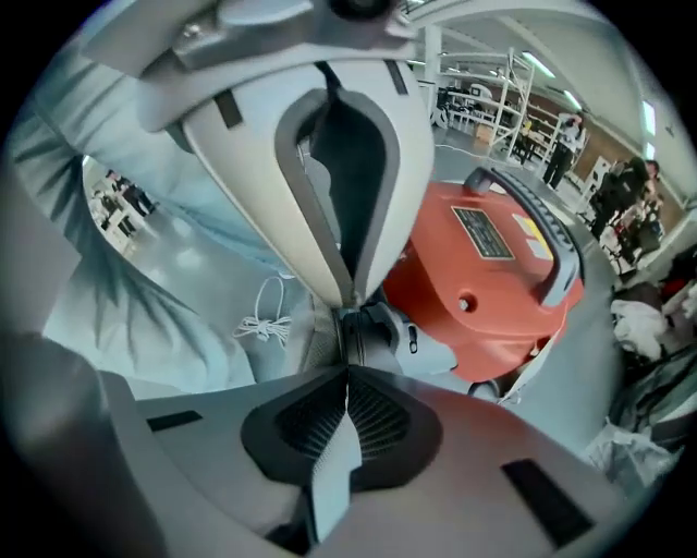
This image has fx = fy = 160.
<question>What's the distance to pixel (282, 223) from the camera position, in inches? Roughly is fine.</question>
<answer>3 inches.</answer>
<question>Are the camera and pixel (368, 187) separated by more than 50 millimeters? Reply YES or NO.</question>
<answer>YES.</answer>
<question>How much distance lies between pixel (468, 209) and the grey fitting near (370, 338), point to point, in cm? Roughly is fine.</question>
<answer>15 centimeters.</answer>
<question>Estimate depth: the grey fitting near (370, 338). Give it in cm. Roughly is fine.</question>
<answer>13 centimeters.</answer>
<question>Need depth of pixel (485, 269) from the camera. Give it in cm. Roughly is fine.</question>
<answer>10 centimeters.</answer>
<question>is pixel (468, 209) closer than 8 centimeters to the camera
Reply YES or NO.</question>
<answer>NO.</answer>
